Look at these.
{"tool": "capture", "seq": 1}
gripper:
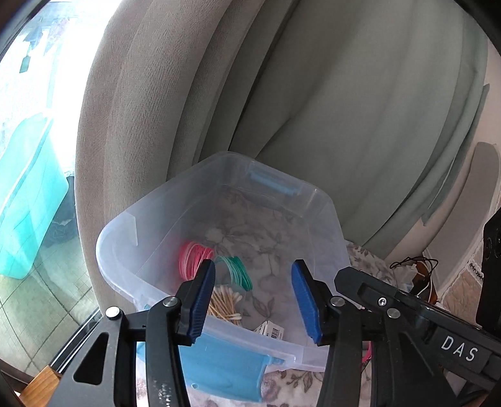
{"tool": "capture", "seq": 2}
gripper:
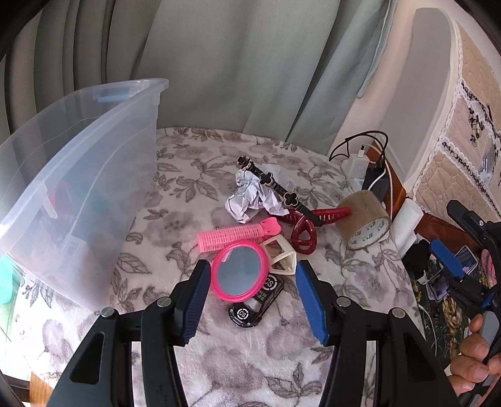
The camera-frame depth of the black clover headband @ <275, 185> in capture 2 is 21.2cm.
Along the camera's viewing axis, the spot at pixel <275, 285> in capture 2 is 19.3cm out.
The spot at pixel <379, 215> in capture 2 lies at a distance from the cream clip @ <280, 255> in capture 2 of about 15.3cm.
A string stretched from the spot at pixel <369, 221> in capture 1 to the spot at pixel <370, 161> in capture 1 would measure 15.5cm.
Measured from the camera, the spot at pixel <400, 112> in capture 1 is 28.3cm away.
